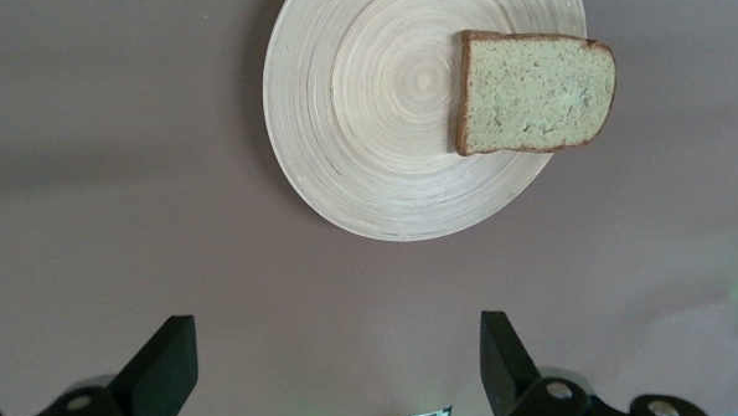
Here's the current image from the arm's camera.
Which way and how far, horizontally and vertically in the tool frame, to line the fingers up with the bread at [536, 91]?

Right by 16.1 centimetres, then up by 8.3 centimetres

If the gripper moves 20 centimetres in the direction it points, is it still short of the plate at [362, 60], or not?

Yep

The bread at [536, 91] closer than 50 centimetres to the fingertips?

Yep

